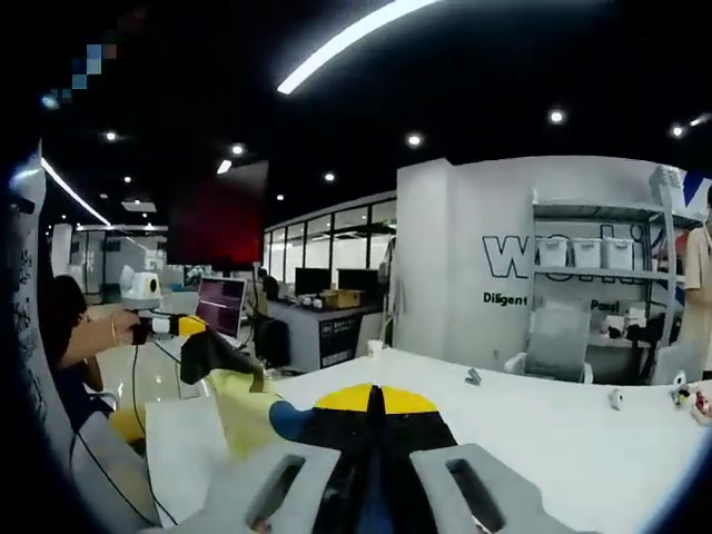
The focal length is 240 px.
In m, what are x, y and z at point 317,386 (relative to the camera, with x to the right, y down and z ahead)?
(-0.109, 0.235, 0.462)

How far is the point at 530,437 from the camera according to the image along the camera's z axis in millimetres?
312

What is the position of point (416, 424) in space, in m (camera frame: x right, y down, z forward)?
(0.018, 0.055, 0.074)

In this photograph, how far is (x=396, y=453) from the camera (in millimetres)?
59

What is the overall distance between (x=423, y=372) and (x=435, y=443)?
539 millimetres

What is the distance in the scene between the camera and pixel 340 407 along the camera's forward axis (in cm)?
8.8

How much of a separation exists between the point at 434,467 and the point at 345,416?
44mm

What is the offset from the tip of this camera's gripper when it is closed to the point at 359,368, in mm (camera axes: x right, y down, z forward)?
(-31, 168, 420)

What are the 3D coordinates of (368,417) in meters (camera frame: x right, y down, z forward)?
(0.000, 0.056, 0.083)

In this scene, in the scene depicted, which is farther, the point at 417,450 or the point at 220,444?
the point at 220,444

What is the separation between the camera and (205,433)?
0.26m

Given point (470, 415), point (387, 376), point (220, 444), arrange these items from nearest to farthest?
point (220, 444)
point (470, 415)
point (387, 376)

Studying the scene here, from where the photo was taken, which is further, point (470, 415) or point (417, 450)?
point (470, 415)

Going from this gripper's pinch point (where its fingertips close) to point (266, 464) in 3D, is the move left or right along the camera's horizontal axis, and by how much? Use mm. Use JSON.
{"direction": "left", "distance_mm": 40}

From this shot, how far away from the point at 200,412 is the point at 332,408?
42.0 centimetres

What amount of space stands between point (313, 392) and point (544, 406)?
0.56m

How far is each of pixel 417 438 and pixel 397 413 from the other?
0.02m

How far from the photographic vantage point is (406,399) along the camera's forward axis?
0.09 metres

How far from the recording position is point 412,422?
76 millimetres

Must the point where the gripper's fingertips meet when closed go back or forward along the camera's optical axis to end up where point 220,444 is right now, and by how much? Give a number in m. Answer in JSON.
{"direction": "forward", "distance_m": 0.129}

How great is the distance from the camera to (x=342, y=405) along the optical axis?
9.0cm

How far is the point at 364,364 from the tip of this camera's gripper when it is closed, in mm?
469

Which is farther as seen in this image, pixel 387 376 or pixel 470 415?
pixel 387 376

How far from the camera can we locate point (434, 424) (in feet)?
0.24

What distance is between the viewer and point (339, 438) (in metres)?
0.07

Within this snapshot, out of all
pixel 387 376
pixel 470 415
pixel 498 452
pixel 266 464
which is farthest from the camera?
pixel 387 376
